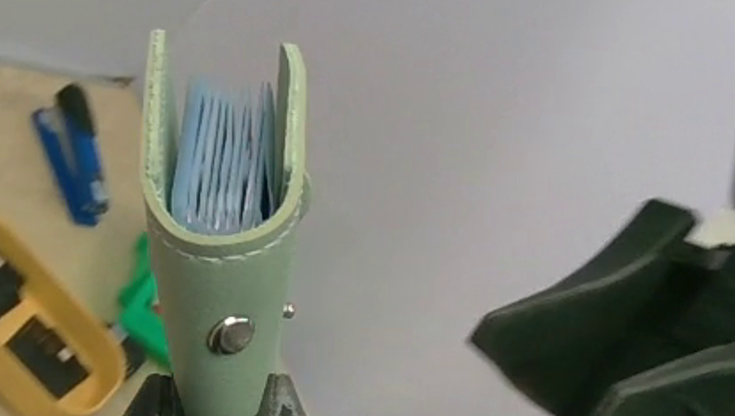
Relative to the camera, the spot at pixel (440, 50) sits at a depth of 83 centimetres.
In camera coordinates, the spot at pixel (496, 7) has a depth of 81 centimetres.
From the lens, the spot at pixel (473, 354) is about 81 centimetres away.
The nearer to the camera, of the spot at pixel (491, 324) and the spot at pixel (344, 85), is the spot at pixel (491, 324).
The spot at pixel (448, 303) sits 82 centimetres from the camera.
